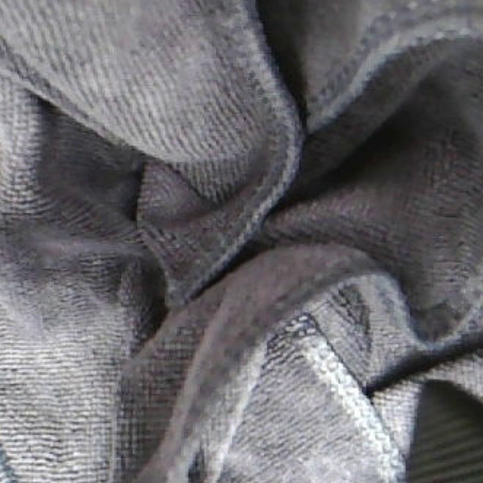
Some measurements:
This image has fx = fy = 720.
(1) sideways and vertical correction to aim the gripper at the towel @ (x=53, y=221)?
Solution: 2.1 centimeters left and 2.1 centimeters up in the gripper frame.
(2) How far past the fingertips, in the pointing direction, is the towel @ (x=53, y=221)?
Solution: The towel @ (x=53, y=221) is 5.0 centimeters ahead.
